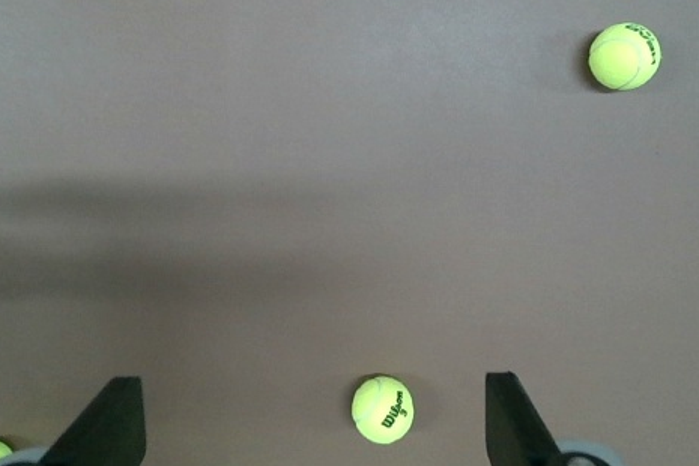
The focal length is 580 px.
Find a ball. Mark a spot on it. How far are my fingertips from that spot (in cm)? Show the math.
Where the fingertips would meet: pixel (315, 382), depth ≈ 16.4 cm
Ball: pixel (626, 51), depth ≈ 56.5 cm
Forward = object depth - fingertip depth = 56.5 - 16.4 = 40.1 cm
Right of the fingertips ≈ 27.7 cm
Down from the fingertips ≈ -17.6 cm
Total distance = √(forward² + right² + down²) = √(40.1² + 27.7² + (-17.6)²) = 51.8 cm
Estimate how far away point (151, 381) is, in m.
0.67
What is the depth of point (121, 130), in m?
0.64
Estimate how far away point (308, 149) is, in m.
0.64
